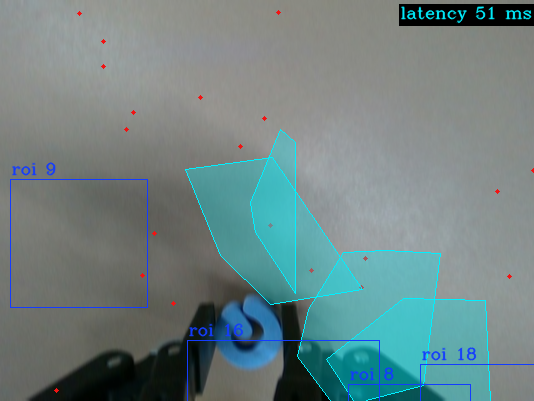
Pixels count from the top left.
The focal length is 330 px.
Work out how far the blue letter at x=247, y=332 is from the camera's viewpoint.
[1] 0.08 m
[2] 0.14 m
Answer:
[2] 0.14 m
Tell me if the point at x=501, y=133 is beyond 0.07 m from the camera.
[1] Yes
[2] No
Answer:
[1] Yes
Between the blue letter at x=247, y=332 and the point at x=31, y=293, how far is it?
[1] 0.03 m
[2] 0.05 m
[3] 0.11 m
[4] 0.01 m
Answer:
[3] 0.11 m
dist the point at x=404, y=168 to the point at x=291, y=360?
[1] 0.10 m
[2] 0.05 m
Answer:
[1] 0.10 m
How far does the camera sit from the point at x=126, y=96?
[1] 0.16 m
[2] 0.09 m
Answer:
[1] 0.16 m
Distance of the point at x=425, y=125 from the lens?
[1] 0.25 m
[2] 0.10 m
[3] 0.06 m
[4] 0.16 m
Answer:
[4] 0.16 m
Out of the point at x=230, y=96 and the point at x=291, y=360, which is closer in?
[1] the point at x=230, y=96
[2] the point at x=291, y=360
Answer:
[2] the point at x=291, y=360
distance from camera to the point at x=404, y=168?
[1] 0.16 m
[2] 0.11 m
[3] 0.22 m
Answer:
[1] 0.16 m
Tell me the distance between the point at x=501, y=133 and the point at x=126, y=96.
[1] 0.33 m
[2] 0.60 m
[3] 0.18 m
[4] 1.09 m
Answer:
[3] 0.18 m
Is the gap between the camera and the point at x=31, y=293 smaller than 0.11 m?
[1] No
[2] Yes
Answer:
[1] No
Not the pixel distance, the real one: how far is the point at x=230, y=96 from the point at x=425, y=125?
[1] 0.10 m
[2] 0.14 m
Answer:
[1] 0.10 m
